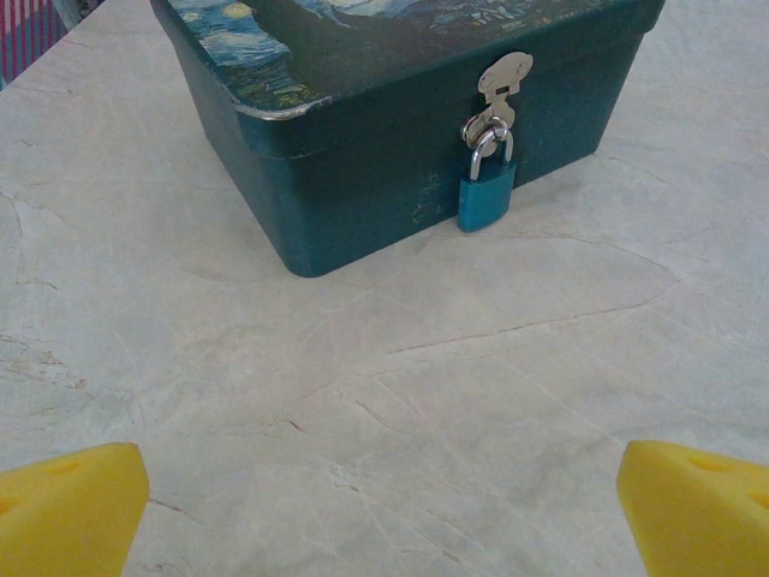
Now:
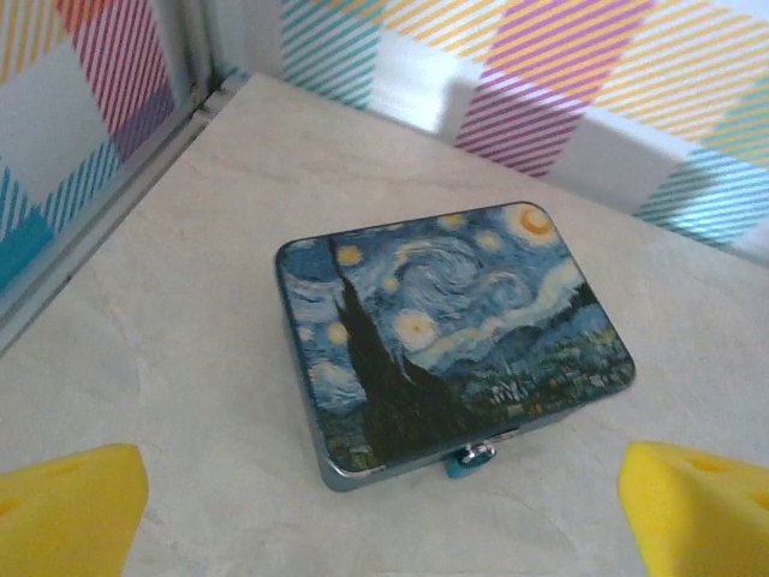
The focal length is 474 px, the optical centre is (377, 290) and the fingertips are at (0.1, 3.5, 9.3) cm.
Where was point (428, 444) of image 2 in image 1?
[392, 69]
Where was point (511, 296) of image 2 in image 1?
out of view
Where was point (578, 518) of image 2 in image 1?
[660, 239]
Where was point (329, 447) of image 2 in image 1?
[240, 95]
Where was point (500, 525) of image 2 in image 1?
[555, 267]
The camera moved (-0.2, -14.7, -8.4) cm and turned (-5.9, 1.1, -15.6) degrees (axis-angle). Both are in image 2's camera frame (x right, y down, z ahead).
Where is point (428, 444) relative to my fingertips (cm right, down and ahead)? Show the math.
Same point in image 1: (392, 69)
Lens distortion: small
With the camera's turn undone = (392, 69) rotated by (5.9, -1.1, 15.6) degrees = (452, 19)
Shift in y = 19 − 444 = -425 px
Pixels from centre = 19 − 290 = -271 px
Depth = (focal length × move down − pixels from centre × move ahead) / shift = (474 × (-14.7) − (-271) × (-8.4)) / (-425) = (-6967.8 − 2276.4) / (-425) = -9244.2 / (-425) = 21.8 cm
Right of the camera = (x − centre x) × depth / focal length = (428 − 377) × 21.8 / 474 = 2.3 cm
Down from the camera = (y − centre y) × depth / focal length = (444 − 290) × 21.8 / 474 = 7.1 cm
Offset = (right, down, depth) − fingertips = (2.3, 7.1, 21.8) − (0.1, 3.5, 9.3) = (2.2, 3.6, 12.5) cm
Would closing now pinch that exact spot? no
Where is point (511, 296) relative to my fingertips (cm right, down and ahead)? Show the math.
Same point in image 1: out of view, so can't triangulate
Depth ≈ 26.1 cm
Right of the camera = (x − centre x) × depth / focal length = (511 − 377) × 26.1 / 474 = 7.4 cm
Down from the camera = (y − centre y) × depth / focal length = (296 − 290) × 26.1 / 474 = 0.3 cm
Offset = (right, down, depth) − fingertips = (7.4, 0.3, 26.1) − (0.1, 3.5, 9.3) = (7.3, -3.2, 16.8) cm
Would closing now pinch that exact spot? no
